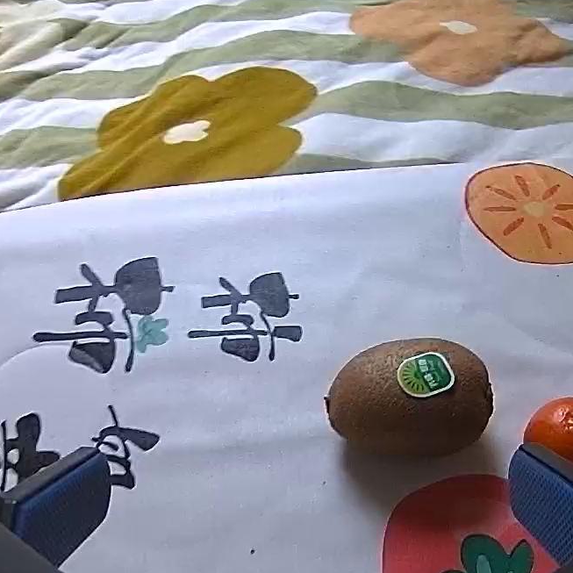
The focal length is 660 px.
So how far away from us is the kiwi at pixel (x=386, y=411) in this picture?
0.241 meters

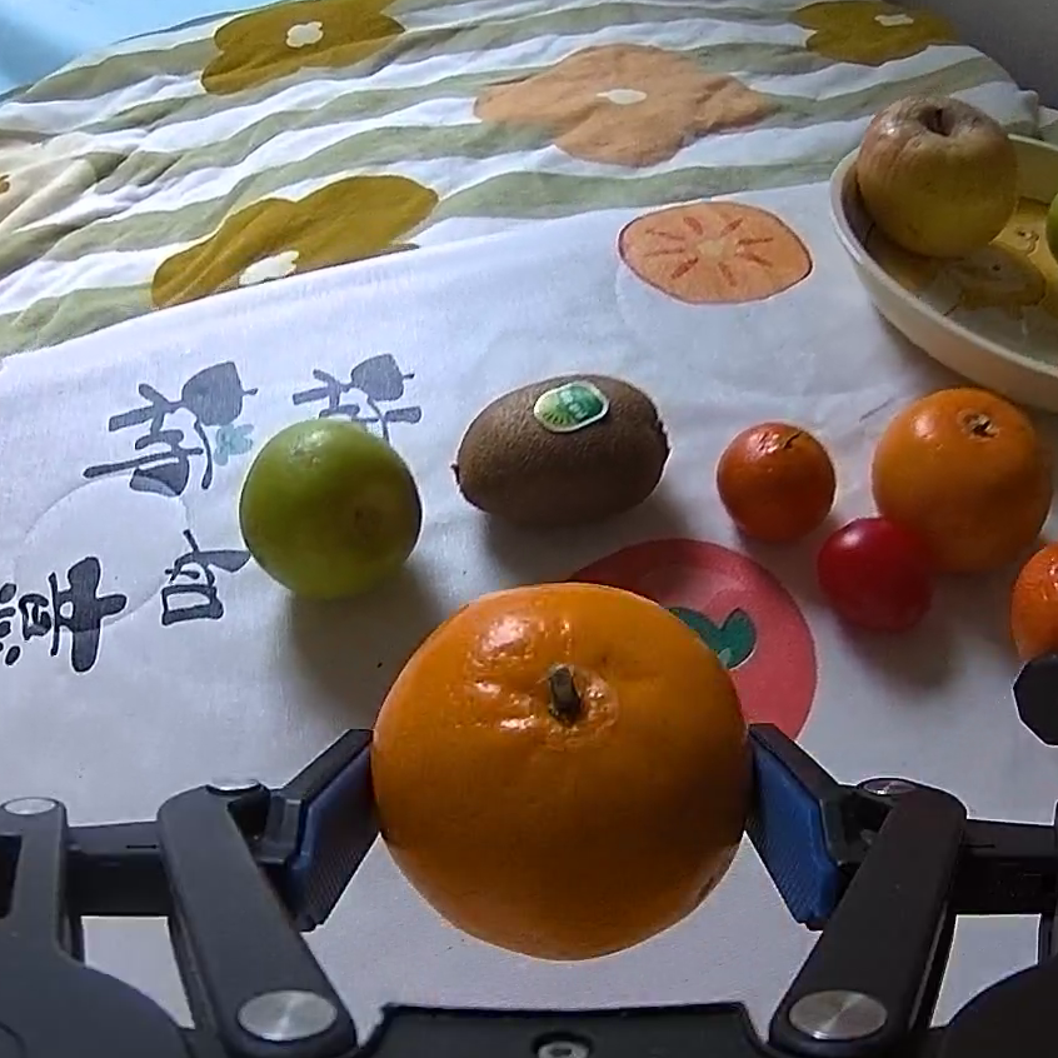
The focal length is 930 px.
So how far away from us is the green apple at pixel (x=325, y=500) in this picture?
0.253 meters

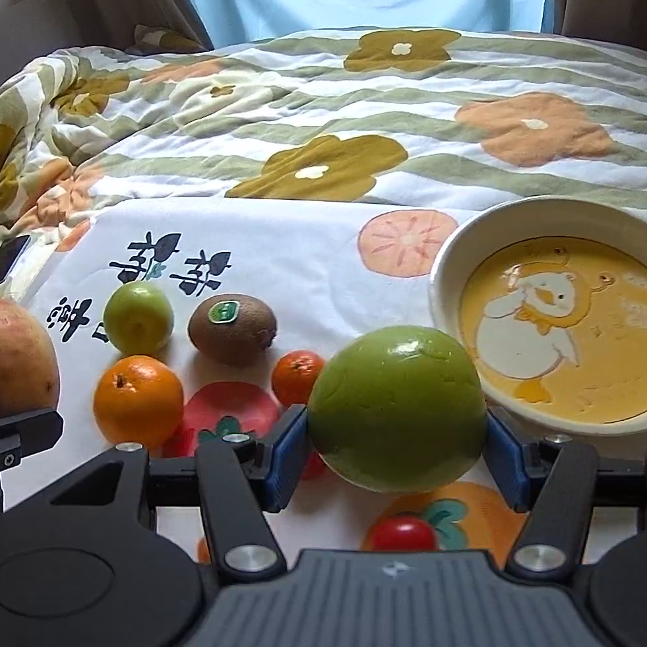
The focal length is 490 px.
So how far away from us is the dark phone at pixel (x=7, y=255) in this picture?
0.738 meters

